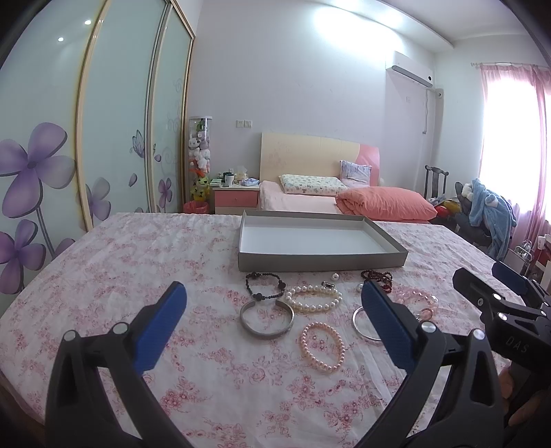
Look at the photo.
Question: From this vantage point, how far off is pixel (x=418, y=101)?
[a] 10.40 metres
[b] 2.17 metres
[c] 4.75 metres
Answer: [b] 2.17 metres

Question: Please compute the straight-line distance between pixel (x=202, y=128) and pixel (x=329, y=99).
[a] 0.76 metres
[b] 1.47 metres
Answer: [b] 1.47 metres

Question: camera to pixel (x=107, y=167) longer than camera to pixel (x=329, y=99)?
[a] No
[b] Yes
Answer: [a] No

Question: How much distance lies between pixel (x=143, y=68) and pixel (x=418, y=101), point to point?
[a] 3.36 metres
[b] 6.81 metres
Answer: [a] 3.36 metres

